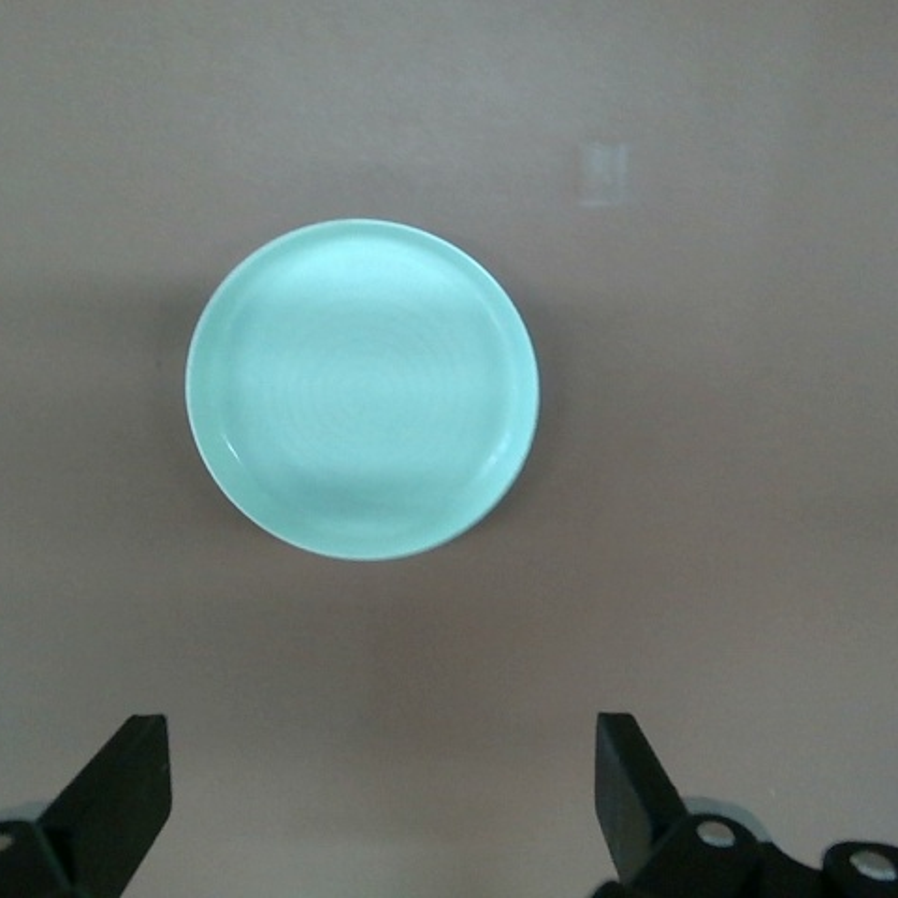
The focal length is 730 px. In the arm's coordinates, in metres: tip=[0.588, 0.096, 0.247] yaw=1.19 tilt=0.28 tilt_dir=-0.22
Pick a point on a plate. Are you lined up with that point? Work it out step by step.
Plate: at (362, 375)
Where the gripper would land: (387, 407)
Error right in the picture: about -0.013 m
Error up in the picture: about 0.019 m
Picture right, in the arm's axes = (cos(yaw), sin(yaw)) = (cos(1.19), sin(1.19)) = (0.372, 0.928)
Picture up, in the arm's axes = (-sin(yaw), cos(yaw)) = (-0.928, 0.372)
Move = error right * picture right + error up * picture up = -0.013 * (0.372, 0.928) + 0.019 * (-0.928, 0.372) = (-0.022, -0.005) m
New position = tip + move = (0.588, 0.096) + (-0.022, -0.005) = (0.566, 0.091) m
Distance to move = sqrt((-0.022)^2 + (-0.005)^2) = 0.023 m
Lined up (within 0.02 m)? 0.023 >= 0.02, so no
